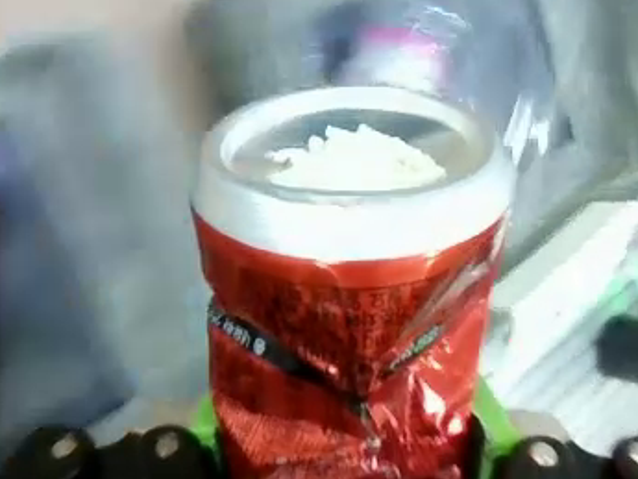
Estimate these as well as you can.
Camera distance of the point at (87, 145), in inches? ~12.7 inches
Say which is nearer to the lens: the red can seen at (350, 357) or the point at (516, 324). The red can seen at (350, 357)
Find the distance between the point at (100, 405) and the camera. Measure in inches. ~13.2 inches
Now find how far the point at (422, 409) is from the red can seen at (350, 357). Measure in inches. ~0.7 inches
